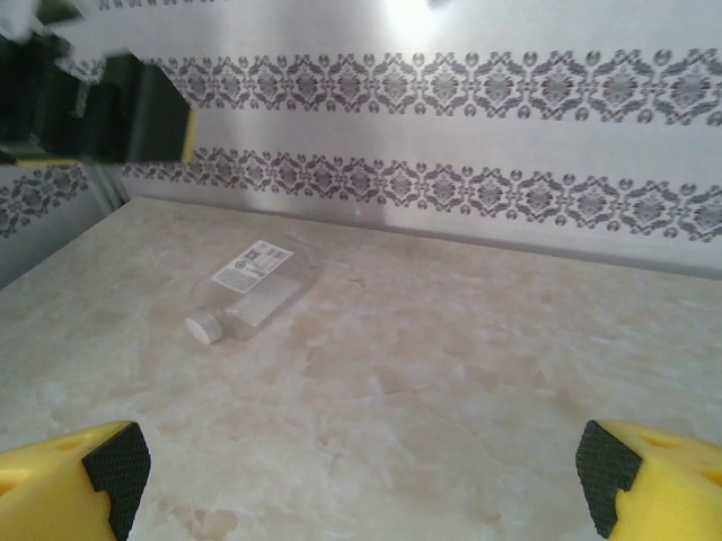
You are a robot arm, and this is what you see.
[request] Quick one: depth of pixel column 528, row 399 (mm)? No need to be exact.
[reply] approx. 411mm
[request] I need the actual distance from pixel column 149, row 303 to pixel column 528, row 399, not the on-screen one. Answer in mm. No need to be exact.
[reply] approx. 474mm
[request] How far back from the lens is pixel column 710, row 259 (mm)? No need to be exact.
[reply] approx. 508mm
